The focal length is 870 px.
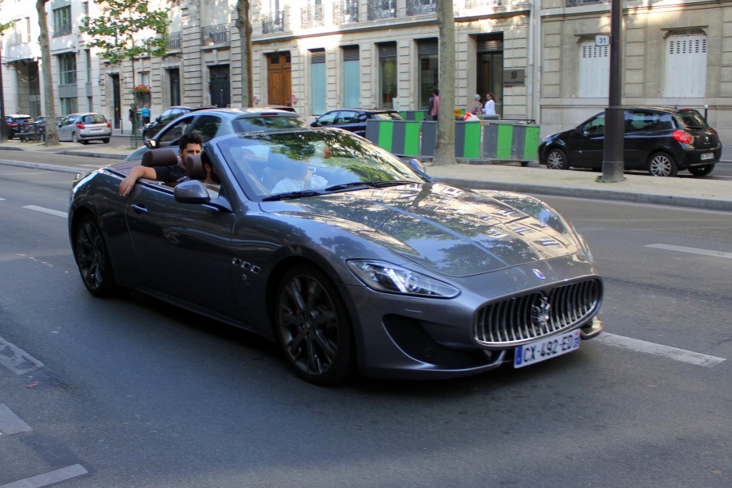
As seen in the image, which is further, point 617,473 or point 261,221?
point 261,221

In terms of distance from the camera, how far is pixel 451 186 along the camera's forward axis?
6.24 m

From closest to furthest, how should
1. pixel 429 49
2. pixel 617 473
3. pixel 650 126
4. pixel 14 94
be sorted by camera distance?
pixel 617 473
pixel 650 126
pixel 429 49
pixel 14 94

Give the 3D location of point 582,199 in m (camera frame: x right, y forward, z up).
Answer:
(3.66, 14.85, 0.76)

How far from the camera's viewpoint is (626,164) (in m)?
19.0

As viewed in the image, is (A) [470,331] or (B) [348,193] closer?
(A) [470,331]

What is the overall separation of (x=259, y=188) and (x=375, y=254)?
134 cm

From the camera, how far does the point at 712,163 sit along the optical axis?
18.6m

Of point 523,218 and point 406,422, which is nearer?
point 406,422

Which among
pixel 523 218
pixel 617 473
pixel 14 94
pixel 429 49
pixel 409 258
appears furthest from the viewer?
pixel 14 94

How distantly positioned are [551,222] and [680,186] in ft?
34.4

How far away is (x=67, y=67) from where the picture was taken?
61.2 meters

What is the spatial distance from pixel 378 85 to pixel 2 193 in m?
22.8

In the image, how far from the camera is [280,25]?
41817mm

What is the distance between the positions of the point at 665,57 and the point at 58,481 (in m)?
27.5

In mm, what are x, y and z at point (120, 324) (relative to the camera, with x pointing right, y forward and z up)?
(-1837, 6488, -602)

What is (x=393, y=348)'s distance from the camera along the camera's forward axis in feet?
14.8

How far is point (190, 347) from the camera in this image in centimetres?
586

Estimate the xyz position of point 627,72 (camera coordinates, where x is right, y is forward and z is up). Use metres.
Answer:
(8.53, 28.67, 5.61)

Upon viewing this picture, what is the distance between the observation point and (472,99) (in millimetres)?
33489

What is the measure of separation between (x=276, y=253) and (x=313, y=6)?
120 ft

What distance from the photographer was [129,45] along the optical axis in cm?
5362

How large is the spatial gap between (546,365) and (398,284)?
124 centimetres
